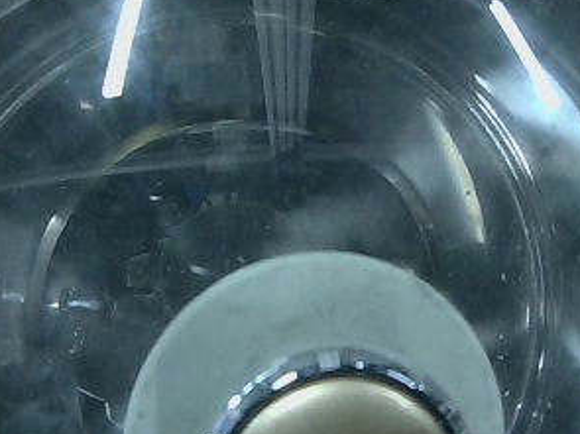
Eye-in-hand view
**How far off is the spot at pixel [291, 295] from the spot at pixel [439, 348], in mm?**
27

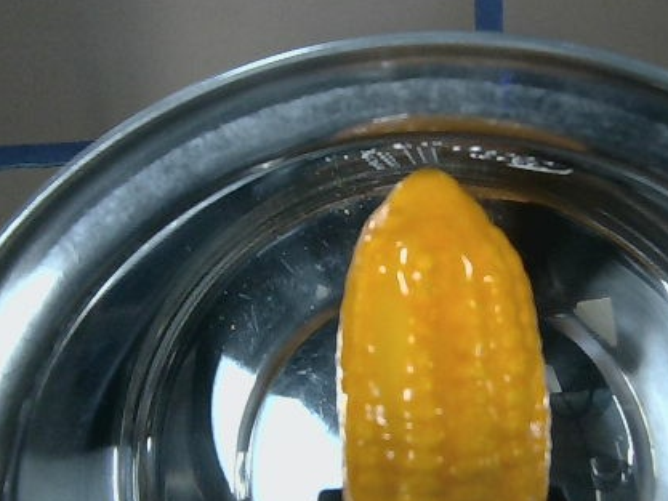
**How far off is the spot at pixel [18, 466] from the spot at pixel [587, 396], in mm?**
168

